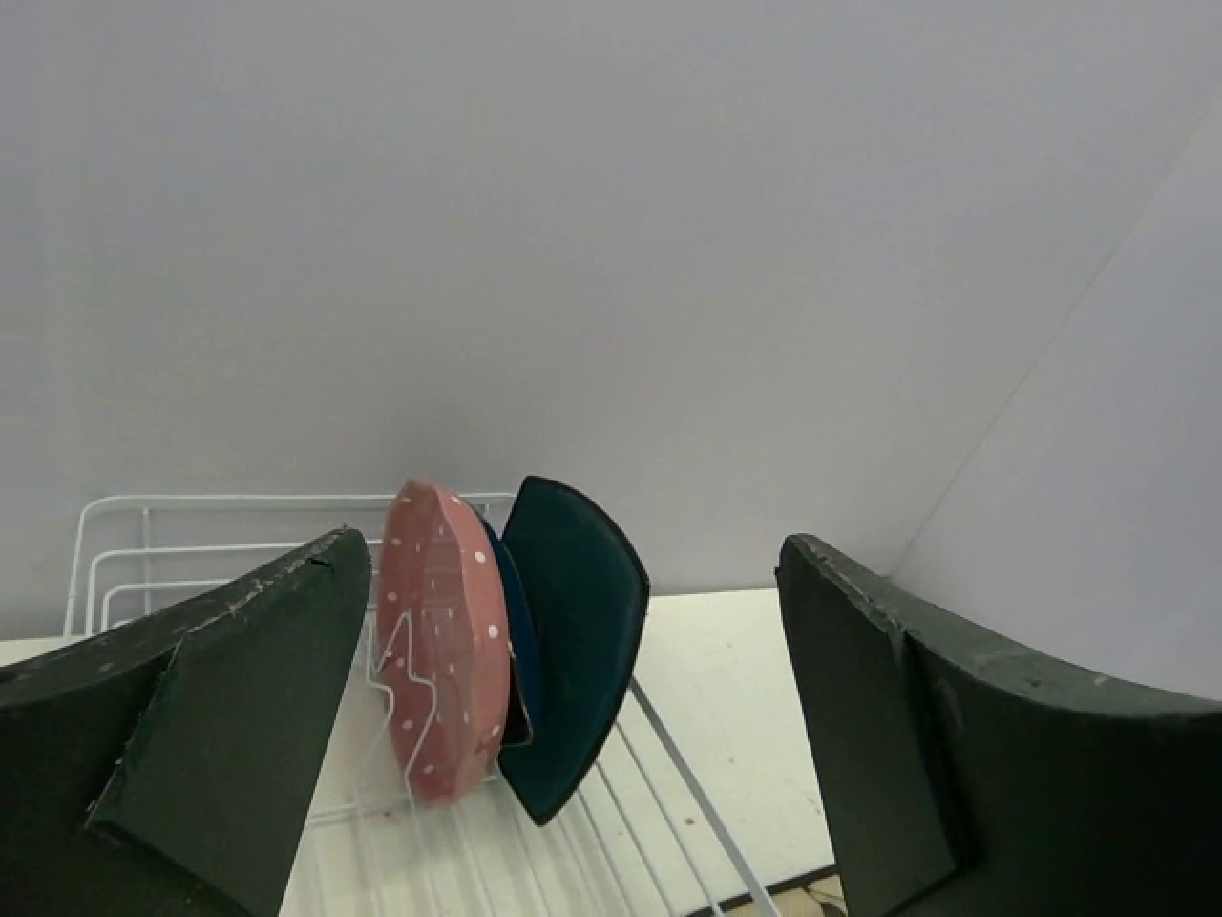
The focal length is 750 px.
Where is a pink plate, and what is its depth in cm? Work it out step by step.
Position in the image: (443, 597)
Edge pixels: (432, 486), (456, 798)
Span in the image = √((456 − 432)² + (798 − 486)²) = 313 px
Physical span ≈ 17.1 cm
Distance = focal length × physical span ÷ span in the image = 750 × 17.1 ÷ 313 = 41.0 cm
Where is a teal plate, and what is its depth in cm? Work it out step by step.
Position in the image: (579, 568)
Edge pixels: (571, 794), (576, 492)
Span in the image = √((576 − 571)² + (794 − 492)²) = 302 px
Physical span ≈ 17.8 cm
Distance = focal length × physical span ÷ span in the image = 750 × 17.8 ÷ 302 = 44.2 cm
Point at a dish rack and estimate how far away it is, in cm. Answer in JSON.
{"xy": [625, 849], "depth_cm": 49.3}
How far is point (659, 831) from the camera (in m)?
0.51
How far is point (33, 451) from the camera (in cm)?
43.3
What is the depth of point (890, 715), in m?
0.09
